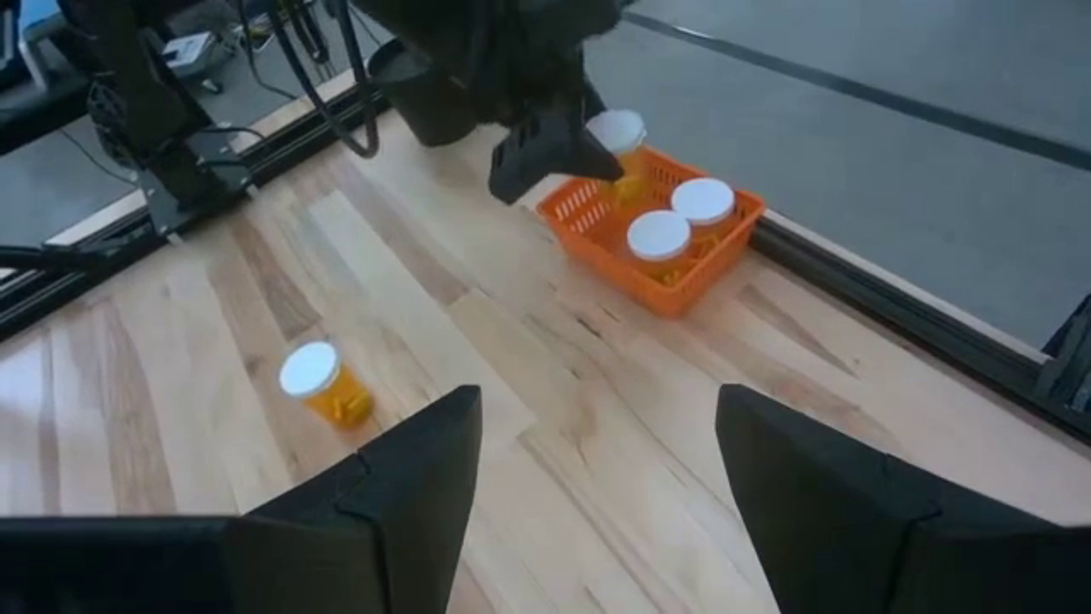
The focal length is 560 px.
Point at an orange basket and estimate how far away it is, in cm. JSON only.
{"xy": [585, 202], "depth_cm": 49.1}
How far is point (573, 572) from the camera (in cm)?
33.9
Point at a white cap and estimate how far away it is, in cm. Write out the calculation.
Location: (703, 198)
Edge pixels: (672, 202), (733, 202)
Size in pixels = 733 - 672 = 61 px
Actual size ≈ 4.4 cm
Distance = focal length × actual size / size in pixels = 560 × 4.4 / 61 = 40.4 cm
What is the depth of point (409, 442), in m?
0.078
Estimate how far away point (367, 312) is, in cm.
52.0
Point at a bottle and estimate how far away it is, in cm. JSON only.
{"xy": [319, 382], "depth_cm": 39.3}
